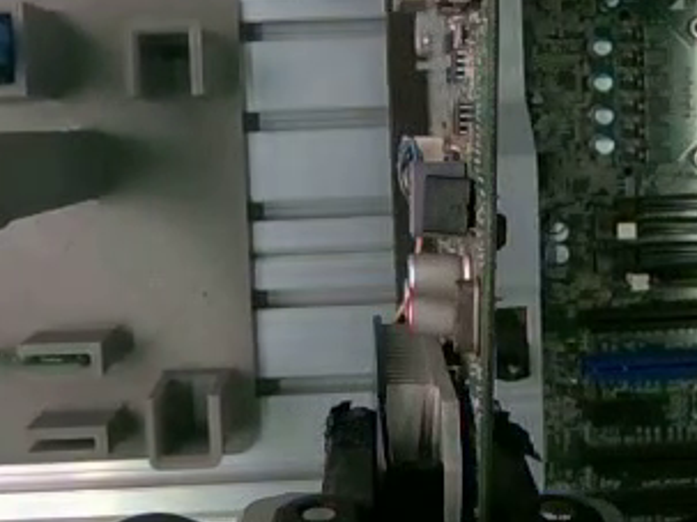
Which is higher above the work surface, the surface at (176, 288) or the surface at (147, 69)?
the surface at (147, 69)
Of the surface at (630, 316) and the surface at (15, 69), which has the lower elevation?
the surface at (630, 316)
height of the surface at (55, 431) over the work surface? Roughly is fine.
3 cm
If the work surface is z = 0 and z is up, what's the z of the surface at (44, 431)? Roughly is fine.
3 cm
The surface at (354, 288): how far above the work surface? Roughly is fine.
0 cm
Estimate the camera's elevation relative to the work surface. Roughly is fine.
40 cm
